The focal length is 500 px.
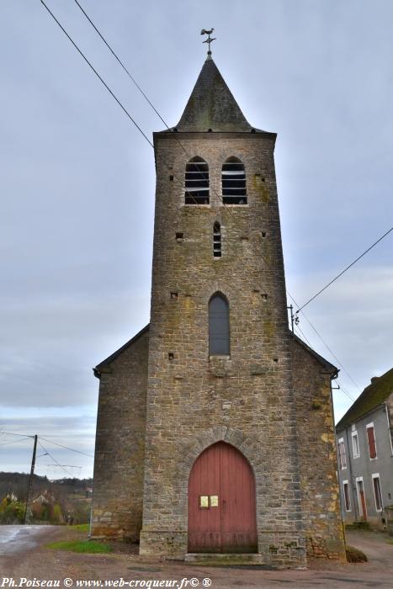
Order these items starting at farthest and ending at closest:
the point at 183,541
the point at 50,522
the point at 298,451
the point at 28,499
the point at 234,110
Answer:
the point at 50,522 > the point at 28,499 > the point at 234,110 > the point at 298,451 > the point at 183,541

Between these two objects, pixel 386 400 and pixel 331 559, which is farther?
pixel 386 400

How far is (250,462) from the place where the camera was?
1298cm

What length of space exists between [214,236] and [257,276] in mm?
1914

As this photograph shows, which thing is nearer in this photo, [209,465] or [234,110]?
[209,465]

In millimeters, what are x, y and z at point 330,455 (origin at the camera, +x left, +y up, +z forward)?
(-3975, -4788, 14859)

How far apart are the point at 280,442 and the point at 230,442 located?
1335mm

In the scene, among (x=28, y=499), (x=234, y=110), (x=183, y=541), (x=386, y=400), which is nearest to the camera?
(x=183, y=541)

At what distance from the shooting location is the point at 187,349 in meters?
14.1

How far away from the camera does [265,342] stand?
46.8ft

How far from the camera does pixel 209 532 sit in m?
12.5

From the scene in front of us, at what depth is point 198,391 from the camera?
13.7 metres

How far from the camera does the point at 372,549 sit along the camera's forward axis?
1741 cm

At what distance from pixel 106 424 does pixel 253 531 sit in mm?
5338

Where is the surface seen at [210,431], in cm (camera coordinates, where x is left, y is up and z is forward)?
(-38, -361, 1322)

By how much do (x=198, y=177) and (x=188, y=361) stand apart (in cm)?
645

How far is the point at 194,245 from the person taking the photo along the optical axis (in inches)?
613

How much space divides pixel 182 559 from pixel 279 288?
305 inches

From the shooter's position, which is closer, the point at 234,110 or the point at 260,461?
the point at 260,461

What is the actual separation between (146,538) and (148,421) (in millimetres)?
2800

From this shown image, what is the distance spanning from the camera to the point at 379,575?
37.2ft

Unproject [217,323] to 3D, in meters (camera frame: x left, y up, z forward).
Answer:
(-0.62, -0.85, 14.63)

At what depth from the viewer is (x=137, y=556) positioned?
11938 millimetres
